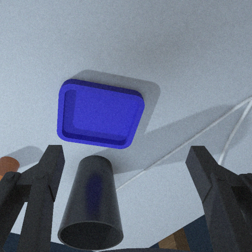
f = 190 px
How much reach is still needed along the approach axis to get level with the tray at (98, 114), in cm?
~11.6 cm
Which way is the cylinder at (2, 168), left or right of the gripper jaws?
Left
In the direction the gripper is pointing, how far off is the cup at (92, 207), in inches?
~1.2 in
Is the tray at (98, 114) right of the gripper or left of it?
Left
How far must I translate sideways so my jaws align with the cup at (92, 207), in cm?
Left: 2.9 cm
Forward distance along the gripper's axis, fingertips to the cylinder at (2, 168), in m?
~0.093 m
